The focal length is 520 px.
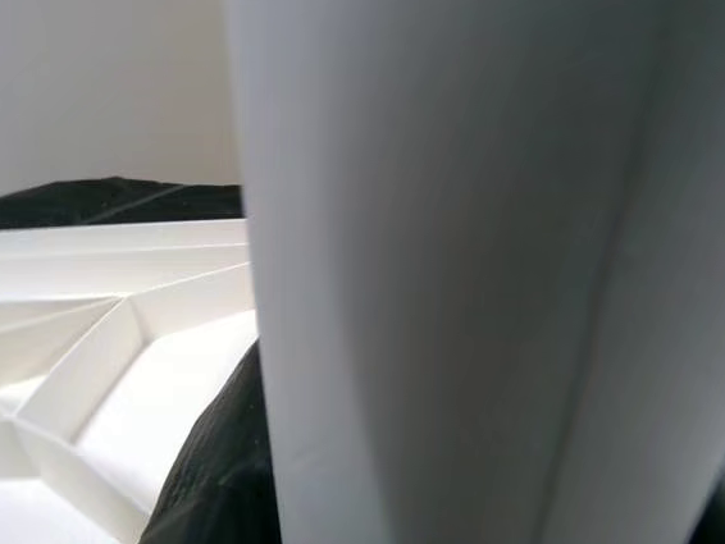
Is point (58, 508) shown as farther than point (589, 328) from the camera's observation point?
Yes

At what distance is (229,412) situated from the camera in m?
0.074

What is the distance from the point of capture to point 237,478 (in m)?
0.066

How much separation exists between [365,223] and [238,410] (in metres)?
0.036

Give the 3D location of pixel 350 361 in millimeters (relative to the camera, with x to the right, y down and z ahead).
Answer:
(-1, 10, 61)

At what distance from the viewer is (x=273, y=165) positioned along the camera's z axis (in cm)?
6.0

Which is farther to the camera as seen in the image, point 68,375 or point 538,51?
point 68,375

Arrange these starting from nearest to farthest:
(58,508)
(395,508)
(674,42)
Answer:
(674,42), (395,508), (58,508)

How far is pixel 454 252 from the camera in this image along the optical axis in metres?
0.052

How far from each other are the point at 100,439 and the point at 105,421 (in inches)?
0.55

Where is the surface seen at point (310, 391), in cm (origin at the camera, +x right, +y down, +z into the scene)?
(-0.6, 1.5, 6.6)

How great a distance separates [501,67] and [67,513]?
0.230 metres

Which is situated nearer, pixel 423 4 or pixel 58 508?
pixel 423 4

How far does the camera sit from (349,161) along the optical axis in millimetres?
53

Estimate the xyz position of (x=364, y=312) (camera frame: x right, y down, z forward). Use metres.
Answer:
(0.000, 0.005, 0.059)

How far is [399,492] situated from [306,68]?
0.164ft

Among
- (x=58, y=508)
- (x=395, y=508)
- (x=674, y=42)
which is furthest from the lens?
(x=58, y=508)

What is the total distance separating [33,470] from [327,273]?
23.1 centimetres

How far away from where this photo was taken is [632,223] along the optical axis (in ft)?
0.164

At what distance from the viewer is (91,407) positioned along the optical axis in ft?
0.869

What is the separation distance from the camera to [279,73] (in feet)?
0.166

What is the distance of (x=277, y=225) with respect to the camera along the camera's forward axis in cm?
6.6

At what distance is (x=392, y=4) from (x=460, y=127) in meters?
0.012
